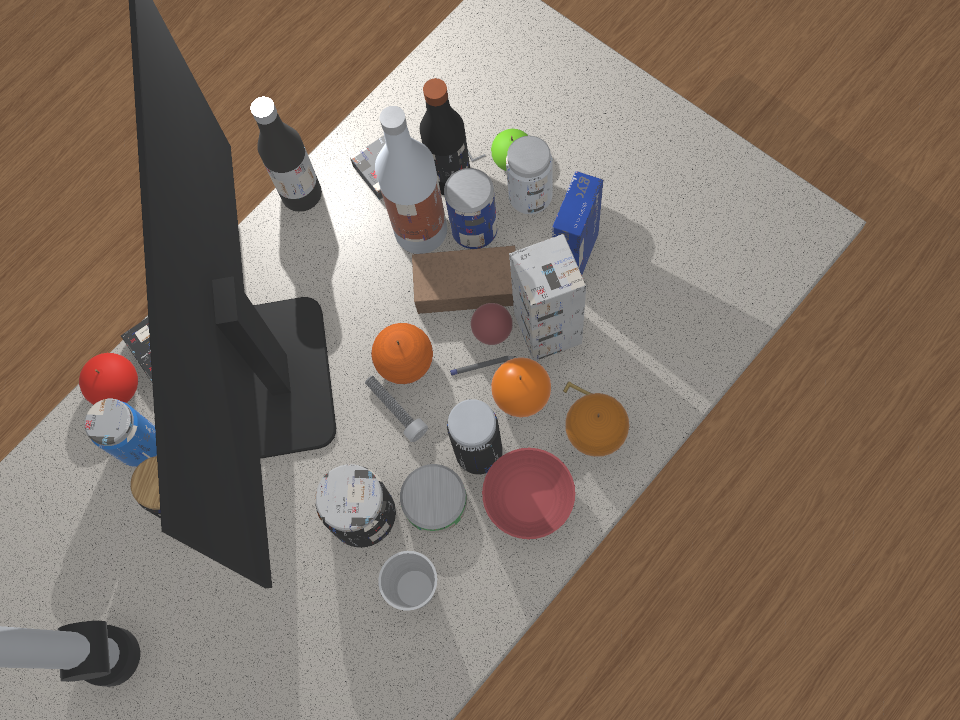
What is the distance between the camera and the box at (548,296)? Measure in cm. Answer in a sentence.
The camera is separated from the box at (548,296) by 132 cm.

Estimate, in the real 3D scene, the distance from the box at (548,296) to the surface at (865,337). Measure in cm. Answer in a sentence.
The actual distance between the box at (548,296) and the surface at (865,337) is close to 116 cm.

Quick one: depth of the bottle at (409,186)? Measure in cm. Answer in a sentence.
The bottle at (409,186) sits 139 cm from the camera.

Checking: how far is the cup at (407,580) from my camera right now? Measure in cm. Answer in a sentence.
Judging by eye, the cup at (407,580) is 142 cm from the camera.

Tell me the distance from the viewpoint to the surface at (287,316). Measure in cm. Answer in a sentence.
In this image, the depth of the surface at (287,316) is roughly 154 cm.

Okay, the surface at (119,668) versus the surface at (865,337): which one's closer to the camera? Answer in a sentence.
In the depth comparison of the surface at (119,668) and the surface at (865,337), the closer one is the surface at (119,668).

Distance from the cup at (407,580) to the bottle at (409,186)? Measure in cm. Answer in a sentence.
The bottle at (409,186) and the cup at (407,580) are 50 cm apart.

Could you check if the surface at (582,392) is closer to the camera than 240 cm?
yes

